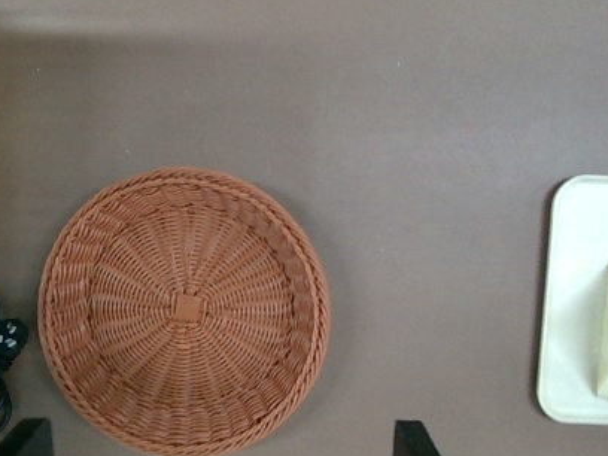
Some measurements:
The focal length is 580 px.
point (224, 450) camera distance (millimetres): 574
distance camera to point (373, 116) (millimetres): 620
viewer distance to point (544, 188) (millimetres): 629
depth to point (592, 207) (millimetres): 629
